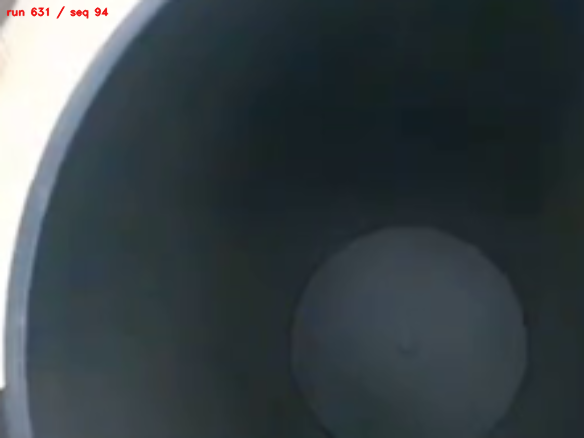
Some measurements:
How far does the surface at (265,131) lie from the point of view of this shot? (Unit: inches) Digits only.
3.8
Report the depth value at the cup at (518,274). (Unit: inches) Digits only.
5.9
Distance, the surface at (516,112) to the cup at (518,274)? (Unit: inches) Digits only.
2.1
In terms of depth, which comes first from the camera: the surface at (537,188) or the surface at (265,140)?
surface at (265,140)
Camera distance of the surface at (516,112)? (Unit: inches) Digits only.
4.2
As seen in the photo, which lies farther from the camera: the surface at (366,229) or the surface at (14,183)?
surface at (14,183)
